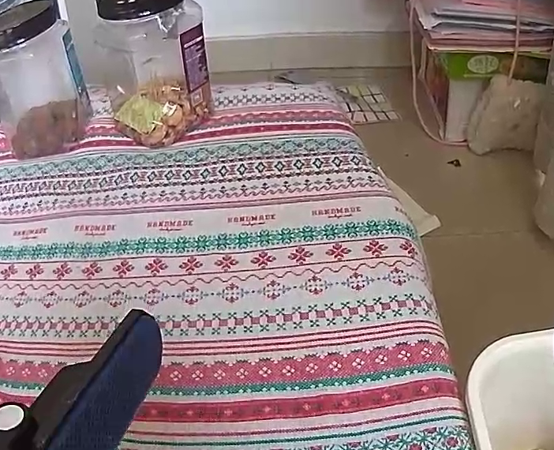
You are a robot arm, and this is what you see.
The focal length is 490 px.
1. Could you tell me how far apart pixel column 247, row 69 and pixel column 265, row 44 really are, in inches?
3.3in or so.
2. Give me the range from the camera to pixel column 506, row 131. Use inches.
32.2in or so.
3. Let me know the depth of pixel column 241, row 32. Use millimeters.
About 1204mm from the camera.
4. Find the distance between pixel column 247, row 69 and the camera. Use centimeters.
124.5cm.
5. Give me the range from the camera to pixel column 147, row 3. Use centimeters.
The camera is 41.1cm from pixel column 147, row 3.
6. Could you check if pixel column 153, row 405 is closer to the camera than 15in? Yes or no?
Yes.
